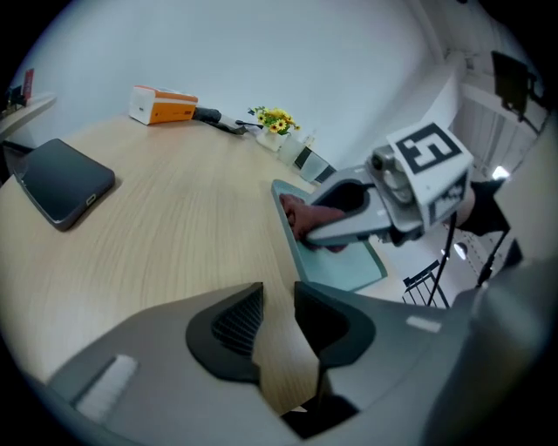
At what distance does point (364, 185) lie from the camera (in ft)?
0.48

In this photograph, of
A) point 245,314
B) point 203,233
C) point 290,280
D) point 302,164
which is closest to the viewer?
point 245,314

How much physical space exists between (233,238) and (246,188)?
0.353 feet

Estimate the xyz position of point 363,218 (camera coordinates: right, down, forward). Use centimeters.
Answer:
(9.1, -0.3, 12.9)

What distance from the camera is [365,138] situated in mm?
925

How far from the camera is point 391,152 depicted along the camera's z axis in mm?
104

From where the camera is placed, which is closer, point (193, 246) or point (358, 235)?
point (193, 246)

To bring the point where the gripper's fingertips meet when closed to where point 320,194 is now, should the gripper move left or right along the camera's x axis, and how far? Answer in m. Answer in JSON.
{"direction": "right", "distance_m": 0.049}

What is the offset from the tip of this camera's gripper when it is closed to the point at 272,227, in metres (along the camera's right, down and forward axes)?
(-0.017, -0.044, 0.072)

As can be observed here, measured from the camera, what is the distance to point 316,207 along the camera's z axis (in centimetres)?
16.3

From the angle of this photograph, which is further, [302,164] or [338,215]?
[302,164]

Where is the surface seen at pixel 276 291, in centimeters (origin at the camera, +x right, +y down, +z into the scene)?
(-0.2, 6.9, 12.0)

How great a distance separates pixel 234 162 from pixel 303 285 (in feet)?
0.86

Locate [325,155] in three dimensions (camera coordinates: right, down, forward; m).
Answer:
(0.387, -0.548, 1.000)

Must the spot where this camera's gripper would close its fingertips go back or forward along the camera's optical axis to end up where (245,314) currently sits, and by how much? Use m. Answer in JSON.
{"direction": "back", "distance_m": 0.039}

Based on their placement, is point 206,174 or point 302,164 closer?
point 206,174

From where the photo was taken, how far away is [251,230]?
0.512 feet

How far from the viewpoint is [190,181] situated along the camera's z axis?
0.492ft

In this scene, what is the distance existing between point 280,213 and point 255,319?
151 mm

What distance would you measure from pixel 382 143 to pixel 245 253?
1.42 m

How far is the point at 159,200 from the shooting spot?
10.7 centimetres

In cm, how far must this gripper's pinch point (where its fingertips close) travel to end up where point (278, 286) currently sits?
2.1

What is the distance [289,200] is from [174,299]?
16.5 cm

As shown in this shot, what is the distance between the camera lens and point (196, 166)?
176 millimetres

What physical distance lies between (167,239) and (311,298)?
0.12 meters

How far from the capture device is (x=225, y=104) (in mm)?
595

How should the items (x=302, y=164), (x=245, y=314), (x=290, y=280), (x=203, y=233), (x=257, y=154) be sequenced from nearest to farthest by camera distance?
(x=245, y=314) < (x=203, y=233) < (x=290, y=280) < (x=257, y=154) < (x=302, y=164)
